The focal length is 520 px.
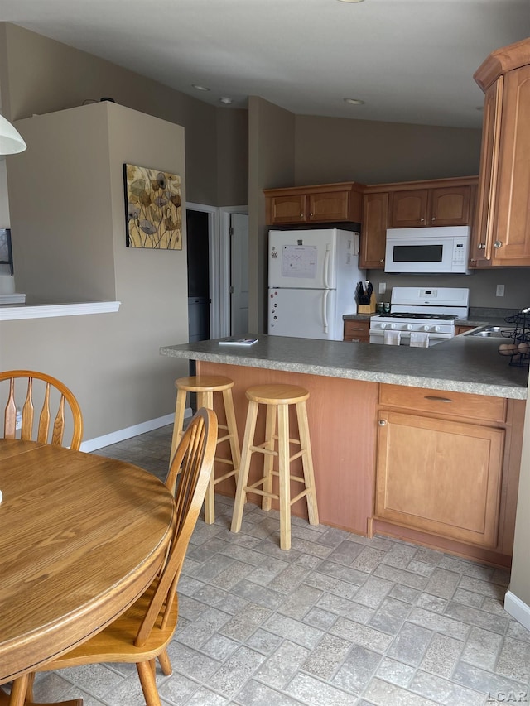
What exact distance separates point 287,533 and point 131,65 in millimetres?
4246

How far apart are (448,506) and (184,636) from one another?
1.21 m

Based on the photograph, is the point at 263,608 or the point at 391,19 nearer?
the point at 263,608

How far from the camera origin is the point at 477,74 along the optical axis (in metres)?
2.34

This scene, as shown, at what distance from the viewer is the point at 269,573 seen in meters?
2.21

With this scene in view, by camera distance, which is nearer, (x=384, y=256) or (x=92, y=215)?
(x=92, y=215)

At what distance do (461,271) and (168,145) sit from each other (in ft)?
8.86

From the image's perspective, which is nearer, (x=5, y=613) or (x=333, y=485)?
(x=5, y=613)

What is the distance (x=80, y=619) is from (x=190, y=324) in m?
5.98

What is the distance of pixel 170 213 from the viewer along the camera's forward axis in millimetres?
4172

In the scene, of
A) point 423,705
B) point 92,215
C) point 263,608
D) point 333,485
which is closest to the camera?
point 423,705

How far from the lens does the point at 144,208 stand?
12.9ft

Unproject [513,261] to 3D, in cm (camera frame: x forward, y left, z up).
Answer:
(215, -102, 38)

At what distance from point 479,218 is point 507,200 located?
0.27 meters

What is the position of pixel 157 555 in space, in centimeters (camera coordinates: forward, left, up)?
(108, 22, -42)

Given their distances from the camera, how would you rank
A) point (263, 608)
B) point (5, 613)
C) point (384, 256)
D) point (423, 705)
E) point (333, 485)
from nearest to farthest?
1. point (5, 613)
2. point (423, 705)
3. point (263, 608)
4. point (333, 485)
5. point (384, 256)

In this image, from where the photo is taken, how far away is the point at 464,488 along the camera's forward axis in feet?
7.29

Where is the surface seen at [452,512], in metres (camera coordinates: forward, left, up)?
(2.26, -0.81, -0.69)

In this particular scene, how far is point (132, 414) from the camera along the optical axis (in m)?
4.05

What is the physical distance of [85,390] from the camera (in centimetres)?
371

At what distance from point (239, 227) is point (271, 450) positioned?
4.15m

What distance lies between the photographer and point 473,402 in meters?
2.16

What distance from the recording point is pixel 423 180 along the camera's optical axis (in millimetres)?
4777
